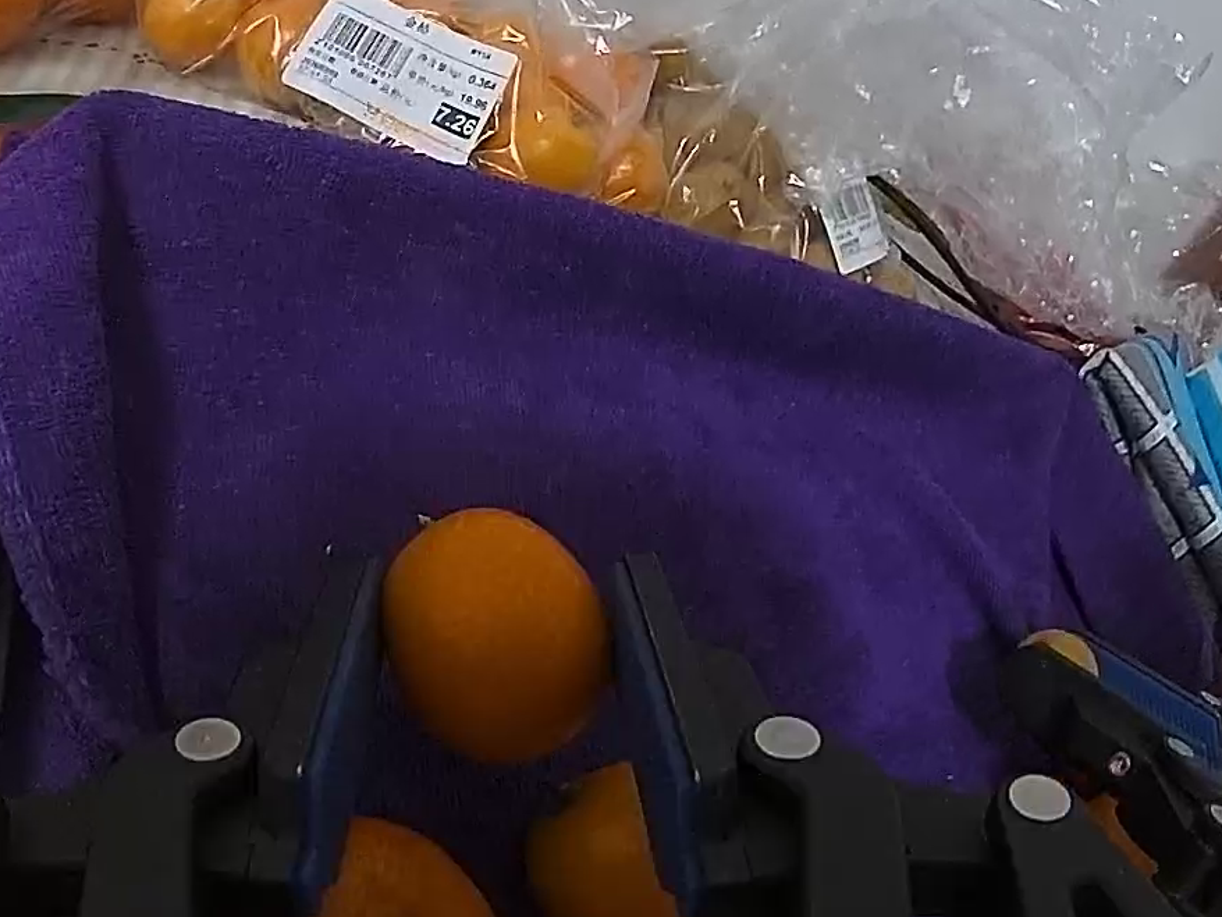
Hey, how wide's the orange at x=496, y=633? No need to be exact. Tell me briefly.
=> 3 cm
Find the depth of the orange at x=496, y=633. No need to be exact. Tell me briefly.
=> 10 cm from the camera.
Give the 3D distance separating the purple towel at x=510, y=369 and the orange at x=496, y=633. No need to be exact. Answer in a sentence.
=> I get 9 cm.
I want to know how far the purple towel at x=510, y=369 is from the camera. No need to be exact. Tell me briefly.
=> 19 cm, roughly.
